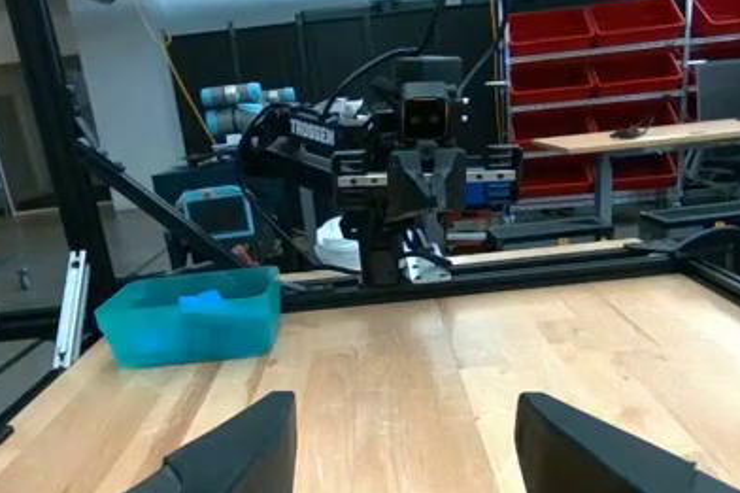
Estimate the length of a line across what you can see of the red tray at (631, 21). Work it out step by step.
Real size ≈ 56.4 cm
Opposite edges: (593, 27), (681, 14)
Size in pixels = √((681 − 593)² + (27 − 14)²) = 89 px
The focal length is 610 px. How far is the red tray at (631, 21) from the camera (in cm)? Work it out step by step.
Distance = focal length × real size ÷ size in pixels = 610 × 56.4 ÷ 89 = 386.6 cm
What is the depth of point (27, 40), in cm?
67.1
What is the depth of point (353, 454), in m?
0.451
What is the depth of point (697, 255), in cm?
74.3
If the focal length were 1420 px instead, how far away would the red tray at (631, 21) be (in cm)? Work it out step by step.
Distance = focal length × real size ÷ size in pixels = 1420 × 56.4 ÷ 89 = 899.9 cm
